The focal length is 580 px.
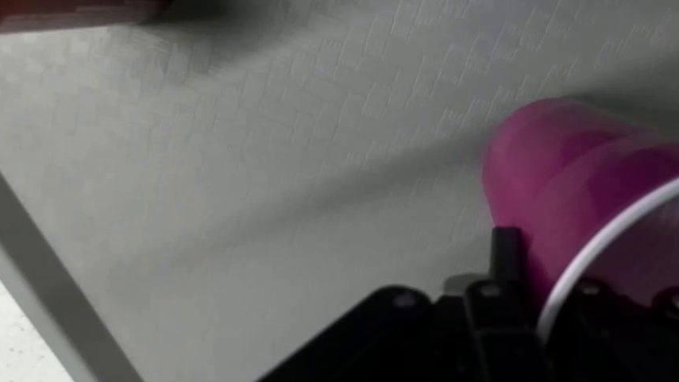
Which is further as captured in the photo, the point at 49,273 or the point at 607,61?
the point at 49,273

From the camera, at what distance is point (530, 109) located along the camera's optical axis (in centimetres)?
22.4

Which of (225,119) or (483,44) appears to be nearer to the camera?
(483,44)

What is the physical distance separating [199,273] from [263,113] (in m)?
0.09

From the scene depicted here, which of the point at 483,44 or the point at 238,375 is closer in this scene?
the point at 483,44

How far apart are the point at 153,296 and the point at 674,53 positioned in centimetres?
25.7

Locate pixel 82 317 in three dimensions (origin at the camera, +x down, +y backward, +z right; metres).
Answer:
(0.062, -0.301, -0.125)

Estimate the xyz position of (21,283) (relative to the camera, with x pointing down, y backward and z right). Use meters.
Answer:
(0.044, -0.293, -0.148)

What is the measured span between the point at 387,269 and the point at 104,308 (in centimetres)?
14.2

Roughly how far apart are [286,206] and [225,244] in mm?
36

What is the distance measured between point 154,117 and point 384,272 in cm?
12.2

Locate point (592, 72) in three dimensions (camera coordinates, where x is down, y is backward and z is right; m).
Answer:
(-0.048, -0.228, 0.102)

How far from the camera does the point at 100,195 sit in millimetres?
281

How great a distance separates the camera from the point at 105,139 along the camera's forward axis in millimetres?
271

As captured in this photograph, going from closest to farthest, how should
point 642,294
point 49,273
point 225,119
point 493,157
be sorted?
point 642,294
point 493,157
point 225,119
point 49,273

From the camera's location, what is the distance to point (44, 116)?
273 millimetres

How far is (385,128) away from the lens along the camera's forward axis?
0.25 m

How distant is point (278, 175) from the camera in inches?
10.37

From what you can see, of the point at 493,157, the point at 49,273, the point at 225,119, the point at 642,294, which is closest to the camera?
the point at 642,294

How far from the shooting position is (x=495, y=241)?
15.0cm

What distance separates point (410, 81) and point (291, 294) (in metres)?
0.12

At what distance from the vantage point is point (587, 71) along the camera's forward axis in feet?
0.75

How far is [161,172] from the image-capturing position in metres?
0.27
